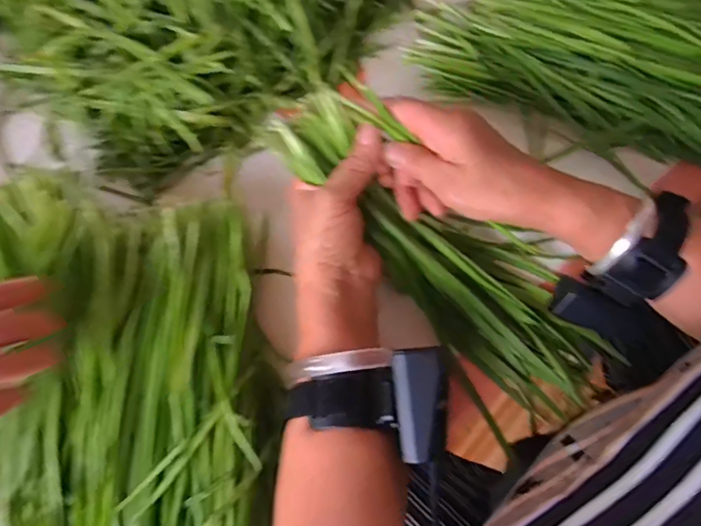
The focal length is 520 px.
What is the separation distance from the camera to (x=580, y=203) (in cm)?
30.4

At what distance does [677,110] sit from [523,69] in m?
0.13

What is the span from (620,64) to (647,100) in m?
0.04

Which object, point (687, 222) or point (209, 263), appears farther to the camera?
point (209, 263)

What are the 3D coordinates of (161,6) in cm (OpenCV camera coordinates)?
(-14.9, -20.6, 43.8)

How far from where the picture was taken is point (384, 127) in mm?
345

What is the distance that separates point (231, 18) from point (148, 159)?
0.13m

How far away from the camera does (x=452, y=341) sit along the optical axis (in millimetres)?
376

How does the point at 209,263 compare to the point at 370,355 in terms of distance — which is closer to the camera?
the point at 370,355

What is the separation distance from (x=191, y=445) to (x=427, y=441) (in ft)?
0.48

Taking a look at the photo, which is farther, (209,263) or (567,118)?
(567,118)

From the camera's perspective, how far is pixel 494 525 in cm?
26.8

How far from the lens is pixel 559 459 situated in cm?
29.5

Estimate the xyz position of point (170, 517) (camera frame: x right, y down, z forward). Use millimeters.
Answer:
(-106, 154, 320)

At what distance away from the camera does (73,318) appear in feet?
1.18

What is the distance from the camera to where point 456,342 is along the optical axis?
37.6 cm

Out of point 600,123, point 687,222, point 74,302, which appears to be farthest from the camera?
point 600,123

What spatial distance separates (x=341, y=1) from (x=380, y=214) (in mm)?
203

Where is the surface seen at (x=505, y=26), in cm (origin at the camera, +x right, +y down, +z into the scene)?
(13.4, -20.3, 43.6)

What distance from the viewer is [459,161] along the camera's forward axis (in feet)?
1.05

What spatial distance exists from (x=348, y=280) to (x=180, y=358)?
12.0cm

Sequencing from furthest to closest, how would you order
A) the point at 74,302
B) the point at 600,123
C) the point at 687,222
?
1. the point at 600,123
2. the point at 74,302
3. the point at 687,222

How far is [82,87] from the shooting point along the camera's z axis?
0.45 metres
